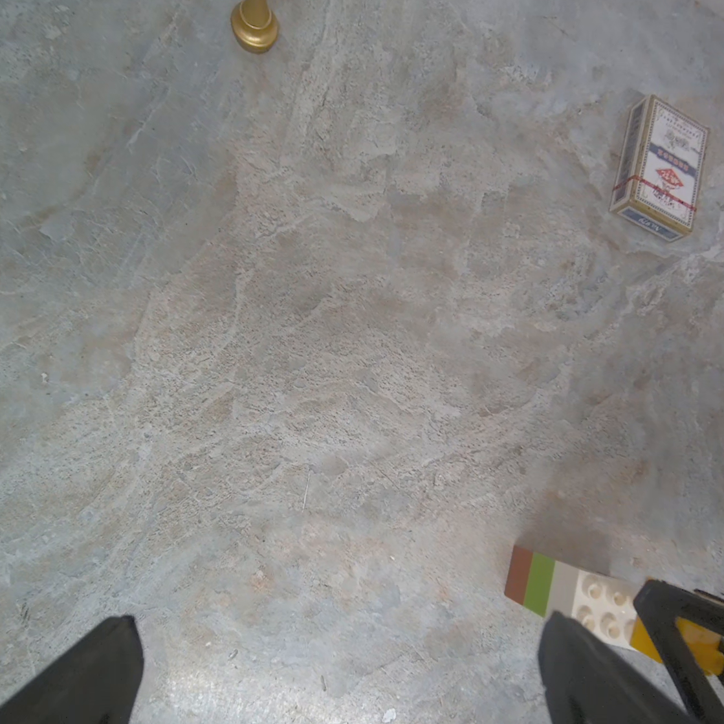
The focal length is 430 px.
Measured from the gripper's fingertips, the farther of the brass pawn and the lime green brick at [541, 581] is the brass pawn.
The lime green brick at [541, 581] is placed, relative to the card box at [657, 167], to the left in this shot.
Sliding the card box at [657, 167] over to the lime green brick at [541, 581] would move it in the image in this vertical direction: down.
